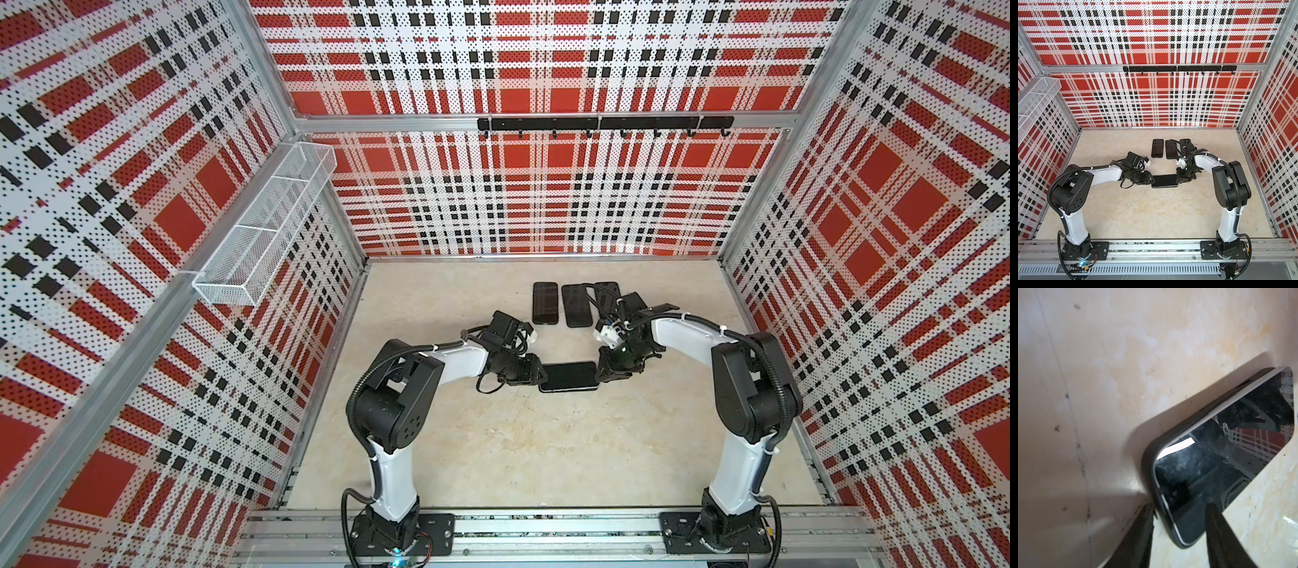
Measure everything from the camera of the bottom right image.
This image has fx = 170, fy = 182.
Query: Side of the black phone case at (1147, 464) with respect to the end effector: left or right?
A: left B: right
Result: A: left
Query: What's the sideways correction so the jaws line up with the glossy black phone at (1233, 452)?
A: 39 mm to the left B: 39 mm to the right
Result: B: 39 mm to the right
Query: vertical offset of the glossy black phone at (1233, 452) from the tool axis in the end effector's frame in millimeters?
Result: 16 mm up.
Query: How far is the glossy black phone at (1233, 452) in front of your fingers, counting only the direction they point?
A: 32 mm B: 61 mm
Result: A: 32 mm
Query: What advance is still needed to bring the fingertips level with the black phone case at (1147, 464) in millimeters?
Result: 6 mm.
